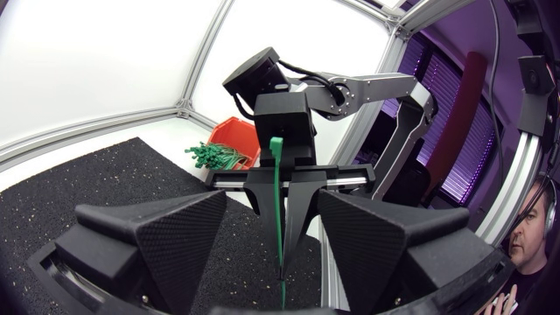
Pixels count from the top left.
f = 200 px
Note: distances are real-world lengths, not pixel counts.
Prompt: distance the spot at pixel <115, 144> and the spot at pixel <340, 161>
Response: 0.775 m

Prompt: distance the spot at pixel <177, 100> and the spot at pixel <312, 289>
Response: 0.865 m

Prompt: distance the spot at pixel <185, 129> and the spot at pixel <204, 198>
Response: 0.734 m

